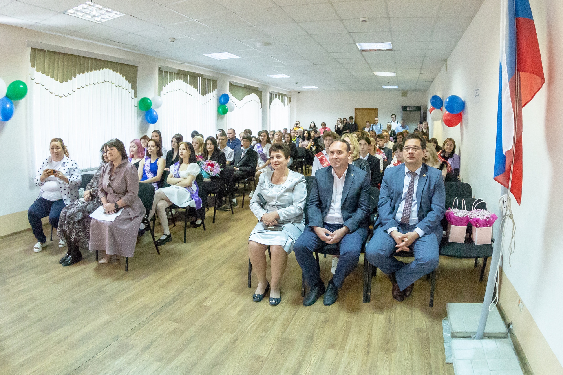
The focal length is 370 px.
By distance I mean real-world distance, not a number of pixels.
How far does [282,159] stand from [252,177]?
12.0 feet

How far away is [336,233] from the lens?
3.09m

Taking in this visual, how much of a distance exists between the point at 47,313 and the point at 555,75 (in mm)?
3913

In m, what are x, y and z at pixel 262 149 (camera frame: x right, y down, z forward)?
(-0.39, -0.77, 7.42)

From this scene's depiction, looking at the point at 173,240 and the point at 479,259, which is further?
the point at 173,240

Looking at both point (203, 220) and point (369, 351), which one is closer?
point (369, 351)

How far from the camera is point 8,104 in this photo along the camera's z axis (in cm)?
488

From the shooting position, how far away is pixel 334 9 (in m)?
4.56

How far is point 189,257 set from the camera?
14.0 ft

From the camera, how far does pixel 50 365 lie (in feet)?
7.77

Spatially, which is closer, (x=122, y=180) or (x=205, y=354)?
(x=205, y=354)

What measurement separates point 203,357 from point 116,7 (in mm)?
4128

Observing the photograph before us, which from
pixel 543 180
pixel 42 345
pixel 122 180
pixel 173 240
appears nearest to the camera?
pixel 543 180

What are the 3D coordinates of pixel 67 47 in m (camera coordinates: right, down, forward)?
(-3.44, -2.26, 5.89)

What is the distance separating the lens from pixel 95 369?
2.32 metres

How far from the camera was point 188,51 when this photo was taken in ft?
23.9

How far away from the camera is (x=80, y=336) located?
268 cm

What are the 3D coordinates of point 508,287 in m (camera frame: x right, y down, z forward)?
(1.70, 0.75, 2.75)

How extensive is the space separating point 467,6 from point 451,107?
1.63 meters

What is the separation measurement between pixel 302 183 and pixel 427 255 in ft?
4.07

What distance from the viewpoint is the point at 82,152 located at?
21.1 ft

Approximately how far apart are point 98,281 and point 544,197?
373cm

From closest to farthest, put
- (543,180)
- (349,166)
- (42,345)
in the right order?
1. (543,180)
2. (42,345)
3. (349,166)
